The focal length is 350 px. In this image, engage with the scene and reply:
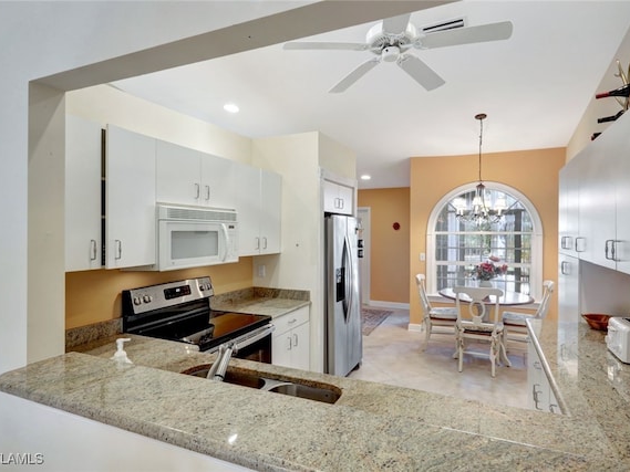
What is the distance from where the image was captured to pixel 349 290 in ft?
12.1

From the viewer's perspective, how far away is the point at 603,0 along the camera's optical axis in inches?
74.7

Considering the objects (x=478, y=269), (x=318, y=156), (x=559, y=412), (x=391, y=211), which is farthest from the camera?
(x=391, y=211)

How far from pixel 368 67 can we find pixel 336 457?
2.13 m

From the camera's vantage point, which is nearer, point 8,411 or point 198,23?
point 198,23

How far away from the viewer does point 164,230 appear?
2.19 meters

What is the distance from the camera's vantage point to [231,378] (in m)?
1.47

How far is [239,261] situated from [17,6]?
2430 millimetres

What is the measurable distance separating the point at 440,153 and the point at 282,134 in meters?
2.40

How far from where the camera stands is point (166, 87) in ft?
9.79

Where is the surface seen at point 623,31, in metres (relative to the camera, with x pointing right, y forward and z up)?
(1.94, 2.15, 1.28)

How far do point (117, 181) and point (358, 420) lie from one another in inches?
70.2

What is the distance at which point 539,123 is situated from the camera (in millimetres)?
3829

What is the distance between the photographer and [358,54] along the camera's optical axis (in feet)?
8.24

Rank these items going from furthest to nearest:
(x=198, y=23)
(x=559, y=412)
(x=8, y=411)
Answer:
(x=559, y=412)
(x=8, y=411)
(x=198, y=23)

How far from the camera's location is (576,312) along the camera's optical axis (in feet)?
7.98

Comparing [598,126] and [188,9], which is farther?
[598,126]

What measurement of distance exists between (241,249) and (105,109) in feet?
4.45

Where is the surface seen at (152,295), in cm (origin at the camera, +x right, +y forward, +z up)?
(-116, 251, -43)

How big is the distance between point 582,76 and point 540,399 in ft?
8.22

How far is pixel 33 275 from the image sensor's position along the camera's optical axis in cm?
130

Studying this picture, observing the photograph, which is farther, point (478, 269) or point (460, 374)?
point (478, 269)

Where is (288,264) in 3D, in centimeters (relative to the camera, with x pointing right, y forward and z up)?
(-26, 345, -28)
